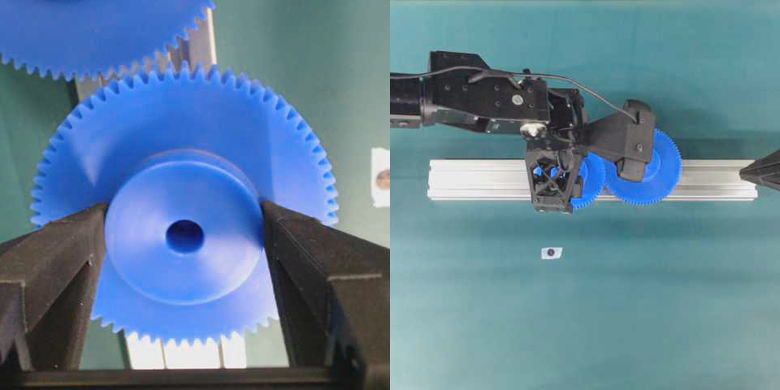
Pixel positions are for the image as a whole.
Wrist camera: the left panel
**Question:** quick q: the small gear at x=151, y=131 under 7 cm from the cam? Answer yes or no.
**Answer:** no

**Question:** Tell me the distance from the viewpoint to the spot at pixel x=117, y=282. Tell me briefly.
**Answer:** Roughly 16.8 cm from the viewpoint.

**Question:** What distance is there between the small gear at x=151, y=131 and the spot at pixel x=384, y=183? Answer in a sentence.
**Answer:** That's roughly 15.7 cm.

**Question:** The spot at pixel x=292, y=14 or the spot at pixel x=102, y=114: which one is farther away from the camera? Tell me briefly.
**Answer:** Probably the spot at pixel x=292, y=14.

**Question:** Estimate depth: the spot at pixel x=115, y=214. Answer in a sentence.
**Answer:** Its depth is about 15.5 cm.

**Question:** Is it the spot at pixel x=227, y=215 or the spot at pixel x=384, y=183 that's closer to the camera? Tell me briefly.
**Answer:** Looks like the spot at pixel x=227, y=215.

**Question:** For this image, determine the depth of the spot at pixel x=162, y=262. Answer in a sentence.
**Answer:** It's 15.9 cm away.

